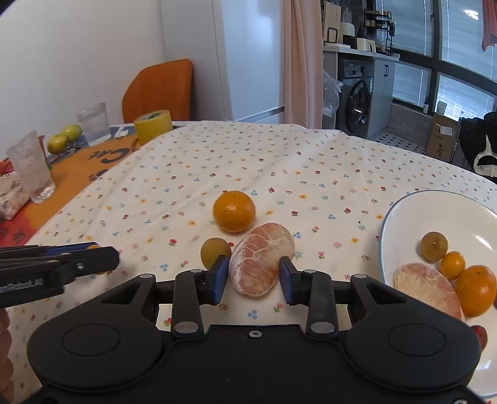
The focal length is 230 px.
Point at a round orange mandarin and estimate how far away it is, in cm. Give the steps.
Pixel: (234, 211)
Endpoints: (232, 190), (236, 233)
Span in the image = √((236 − 232)² + (233 − 190)²) = 43 px
Actual span ≈ 3.9 cm
Depth = focal length × actual span ÷ span in the image = 230 × 3.9 ÷ 43 = 20.9 cm
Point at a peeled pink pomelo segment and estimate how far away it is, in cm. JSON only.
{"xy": [262, 259], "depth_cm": 13.7}
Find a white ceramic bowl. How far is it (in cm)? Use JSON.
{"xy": [435, 202], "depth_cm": 17.9}
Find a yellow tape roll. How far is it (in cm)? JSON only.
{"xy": [154, 126], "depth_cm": 40.6}
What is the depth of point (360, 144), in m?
0.356
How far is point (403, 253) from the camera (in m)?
0.159
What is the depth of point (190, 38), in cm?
80.7
